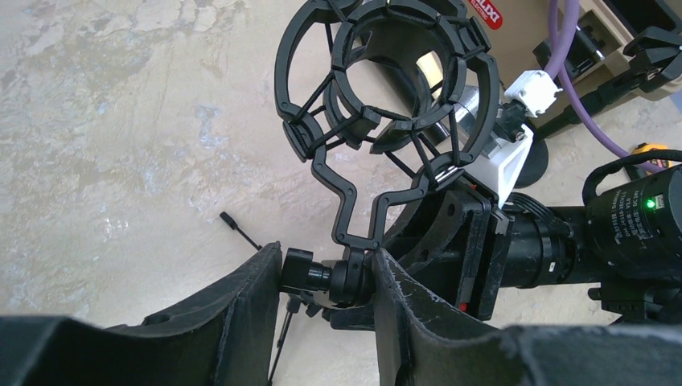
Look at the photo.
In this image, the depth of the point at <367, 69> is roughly 48.2 cm.
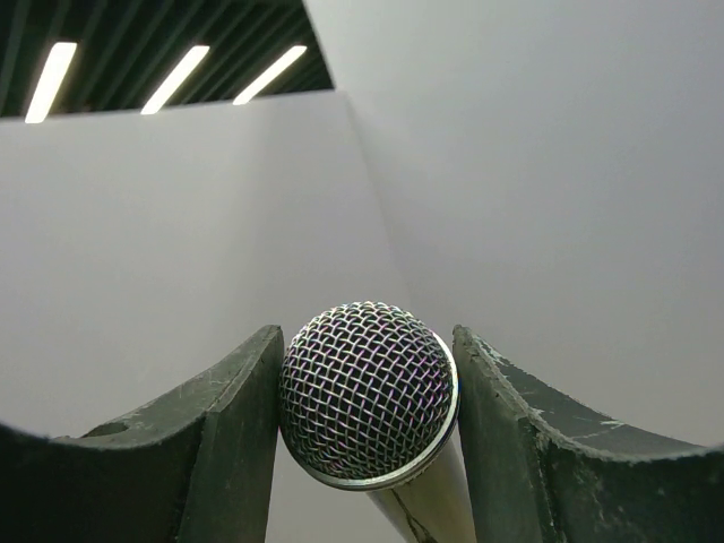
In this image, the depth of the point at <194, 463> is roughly 7.7 cm.
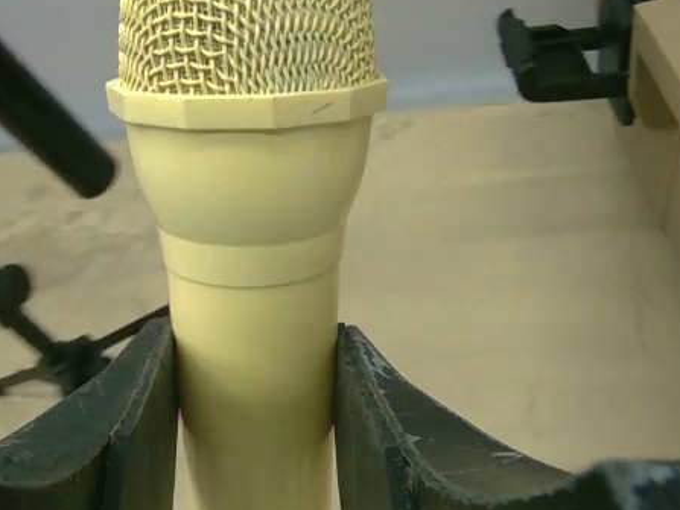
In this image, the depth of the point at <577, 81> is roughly 33.8 cm.
